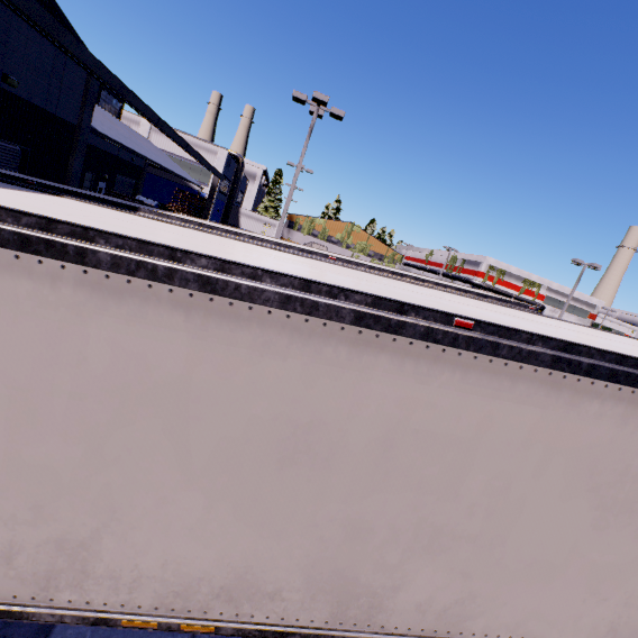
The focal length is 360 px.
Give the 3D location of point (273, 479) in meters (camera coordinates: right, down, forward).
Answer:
(-0.32, 1.13, 2.55)

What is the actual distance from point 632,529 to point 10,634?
5874 millimetres

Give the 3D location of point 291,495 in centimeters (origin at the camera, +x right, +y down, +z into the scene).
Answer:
(-20, 127, 260)

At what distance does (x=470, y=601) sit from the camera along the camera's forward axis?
3.02m

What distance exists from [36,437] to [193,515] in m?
1.14

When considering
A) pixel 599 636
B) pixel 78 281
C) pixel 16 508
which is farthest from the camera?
pixel 599 636

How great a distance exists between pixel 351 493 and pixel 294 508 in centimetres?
42

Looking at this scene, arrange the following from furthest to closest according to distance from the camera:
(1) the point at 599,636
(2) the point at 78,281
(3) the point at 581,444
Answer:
(1) the point at 599,636, (3) the point at 581,444, (2) the point at 78,281

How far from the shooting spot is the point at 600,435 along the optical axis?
275 cm

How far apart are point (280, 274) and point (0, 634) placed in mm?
4648

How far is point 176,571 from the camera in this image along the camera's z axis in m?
2.65

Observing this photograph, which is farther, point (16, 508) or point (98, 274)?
point (16, 508)

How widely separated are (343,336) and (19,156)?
16.3 meters

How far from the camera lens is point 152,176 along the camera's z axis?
38.4 metres

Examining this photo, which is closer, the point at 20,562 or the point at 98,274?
the point at 98,274

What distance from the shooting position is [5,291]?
2080mm

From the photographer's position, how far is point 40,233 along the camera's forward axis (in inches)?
80.6

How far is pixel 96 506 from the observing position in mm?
2462

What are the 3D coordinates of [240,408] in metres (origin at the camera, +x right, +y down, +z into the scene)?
(-0.52, 0.59, 2.40)

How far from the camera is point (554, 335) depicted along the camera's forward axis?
2935 mm

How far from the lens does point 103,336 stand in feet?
7.21

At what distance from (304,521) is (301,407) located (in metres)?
0.93

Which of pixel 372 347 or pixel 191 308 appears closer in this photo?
pixel 191 308
